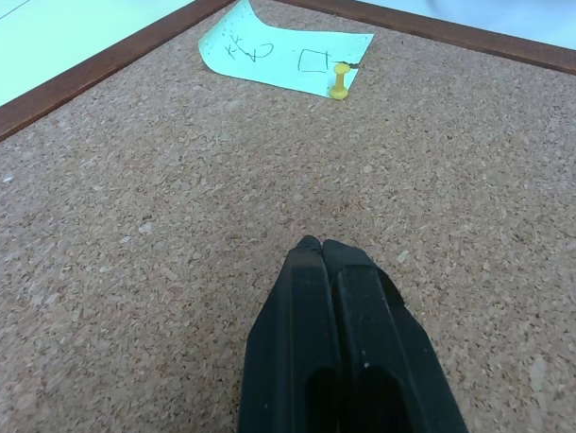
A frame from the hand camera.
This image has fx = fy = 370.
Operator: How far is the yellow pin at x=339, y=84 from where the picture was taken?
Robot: 15.6 cm.
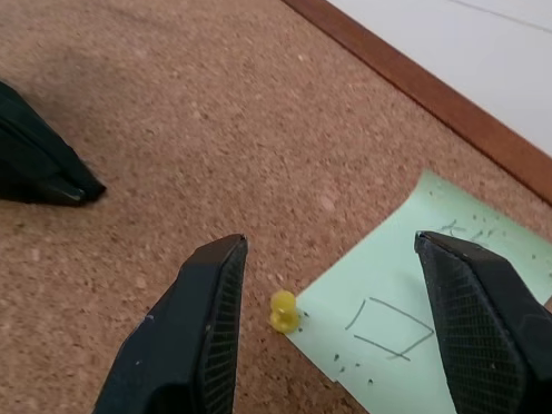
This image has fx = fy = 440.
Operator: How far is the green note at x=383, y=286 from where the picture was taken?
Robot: 12.7 cm.
